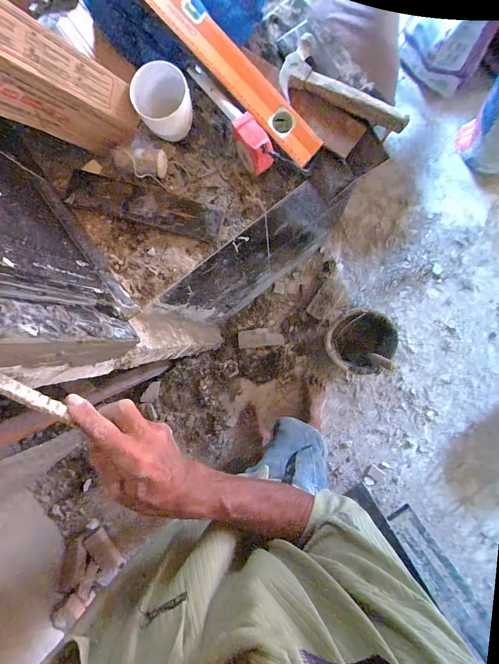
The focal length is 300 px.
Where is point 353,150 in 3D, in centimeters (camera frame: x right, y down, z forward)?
(18.7, -32.8, 54.5)

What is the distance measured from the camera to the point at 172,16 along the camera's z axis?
50.1 centimetres

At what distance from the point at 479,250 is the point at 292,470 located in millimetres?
1307

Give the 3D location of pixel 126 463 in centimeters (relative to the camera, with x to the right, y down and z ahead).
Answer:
(-10.7, 11.4, 26.2)

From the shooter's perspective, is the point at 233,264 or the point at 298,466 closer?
the point at 298,466

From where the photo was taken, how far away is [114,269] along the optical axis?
56.2cm

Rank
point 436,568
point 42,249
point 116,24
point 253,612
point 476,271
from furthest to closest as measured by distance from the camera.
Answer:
point 476,271, point 436,568, point 116,24, point 42,249, point 253,612

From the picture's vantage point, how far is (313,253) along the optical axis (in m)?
1.303

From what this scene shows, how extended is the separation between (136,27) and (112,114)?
18.1cm

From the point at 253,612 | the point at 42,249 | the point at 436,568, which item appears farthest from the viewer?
the point at 436,568

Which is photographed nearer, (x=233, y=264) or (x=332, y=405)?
(x=233, y=264)

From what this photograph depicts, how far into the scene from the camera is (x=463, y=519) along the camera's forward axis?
3.853ft

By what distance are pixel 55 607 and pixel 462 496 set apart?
162.4 centimetres

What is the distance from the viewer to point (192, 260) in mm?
573

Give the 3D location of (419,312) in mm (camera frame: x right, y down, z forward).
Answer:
(710, -81, 1262)

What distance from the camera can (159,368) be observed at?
129.1cm

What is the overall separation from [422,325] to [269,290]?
0.659 m

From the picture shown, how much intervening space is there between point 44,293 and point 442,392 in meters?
1.371

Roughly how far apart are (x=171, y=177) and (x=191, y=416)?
3.211ft

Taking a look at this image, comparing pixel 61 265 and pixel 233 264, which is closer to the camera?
pixel 61 265

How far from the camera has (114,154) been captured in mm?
557

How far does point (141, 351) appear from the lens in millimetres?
550

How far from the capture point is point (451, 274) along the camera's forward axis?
1289 millimetres
